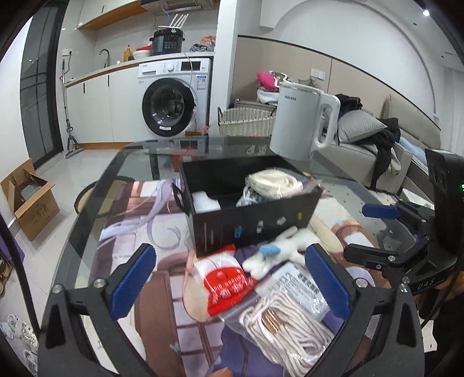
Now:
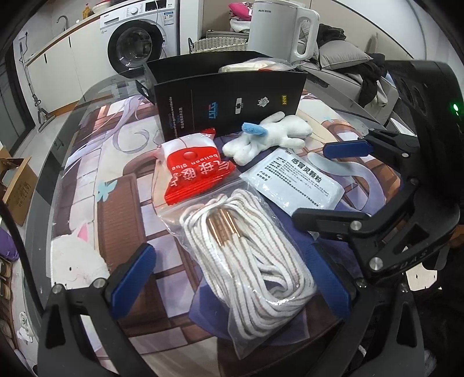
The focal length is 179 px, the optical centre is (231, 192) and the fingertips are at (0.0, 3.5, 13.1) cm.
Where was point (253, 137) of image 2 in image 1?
[268, 255]
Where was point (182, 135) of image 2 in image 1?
[211, 251]
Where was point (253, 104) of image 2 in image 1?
[271, 223]
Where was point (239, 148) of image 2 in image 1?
[256, 265]
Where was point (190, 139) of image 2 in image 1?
[219, 258]
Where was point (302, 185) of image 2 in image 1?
[302, 298]
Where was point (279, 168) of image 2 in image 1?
[286, 283]
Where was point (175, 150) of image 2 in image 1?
[209, 271]
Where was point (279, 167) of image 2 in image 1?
[287, 282]
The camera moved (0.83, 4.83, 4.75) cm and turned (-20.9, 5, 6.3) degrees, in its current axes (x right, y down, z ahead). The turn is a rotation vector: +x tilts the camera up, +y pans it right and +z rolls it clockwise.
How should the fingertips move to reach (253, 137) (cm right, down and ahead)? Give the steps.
In image 1: (268, 255)
Lens distortion: too large to triangulate
Estimated depth ≈ 16.4 cm
Right of the camera ≈ 2.1 cm
Down from the camera ≈ -5.3 cm
From the fingertips = (right, down, depth) - fingertips = (2.1, -5.3, 16.4) - (0.0, 3.5, 13.1) = (2.1, -8.8, 3.3) cm
Would closing now pinch that exact spot? no
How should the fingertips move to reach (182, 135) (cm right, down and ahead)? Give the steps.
In image 1: (211, 251)
Lens distortion: too large to triangulate
Estimated depth ≈ 16.1 cm
Right of the camera ≈ -4.7 cm
Down from the camera ≈ -5.5 cm
From the fingertips = (right, down, depth) - fingertips = (-4.7, -5.5, 16.1) - (0.0, 3.5, 13.1) = (-4.7, -9.0, 3.0) cm
Would closing now pinch that exact spot? no
